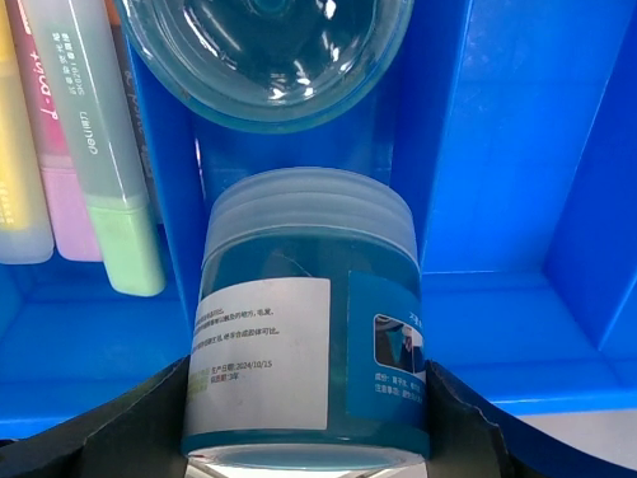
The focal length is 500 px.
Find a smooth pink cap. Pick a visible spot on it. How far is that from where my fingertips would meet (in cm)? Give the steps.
Where the fingertips would meet: at (309, 364), depth ≈ 14.9 cm
Smooth pink cap: at (74, 237), depth ≈ 19.2 cm
Forward = object depth − fingertip depth = 19.2 − 14.9 = 4.3 cm
Right of the fingertips ≈ -9.3 cm
Down from the fingertips ≈ -4.4 cm
Straight-line distance = √(forward² + right² + down²) = √(4.3² + (-9.3)² + (-4.4)²) = 11.2 cm
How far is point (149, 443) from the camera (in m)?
0.080
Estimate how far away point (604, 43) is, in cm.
18.3
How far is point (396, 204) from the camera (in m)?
0.133
